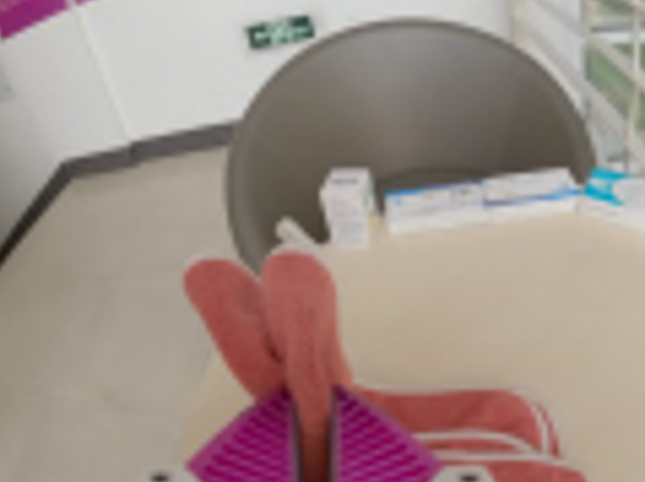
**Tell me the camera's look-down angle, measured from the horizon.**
38 degrees.

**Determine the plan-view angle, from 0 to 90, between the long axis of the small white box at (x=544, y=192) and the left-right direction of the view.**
5 degrees.

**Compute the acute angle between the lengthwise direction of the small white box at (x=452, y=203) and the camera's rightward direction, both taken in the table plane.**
7 degrees.

